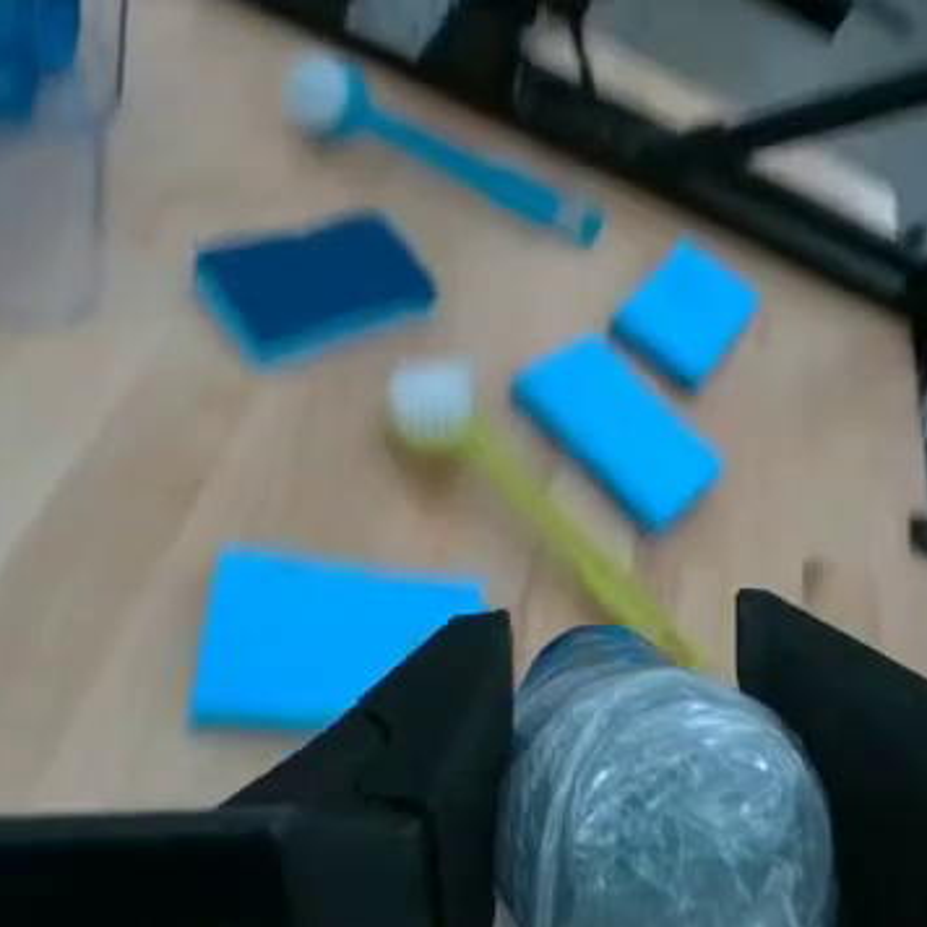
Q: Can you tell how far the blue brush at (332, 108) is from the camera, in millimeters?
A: roughly 463 millimeters
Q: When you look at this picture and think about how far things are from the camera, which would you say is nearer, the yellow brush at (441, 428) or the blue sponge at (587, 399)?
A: the yellow brush
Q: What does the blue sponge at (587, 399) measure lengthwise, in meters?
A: roughly 0.102 meters
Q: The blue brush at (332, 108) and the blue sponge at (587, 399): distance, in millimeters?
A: roughly 219 millimeters
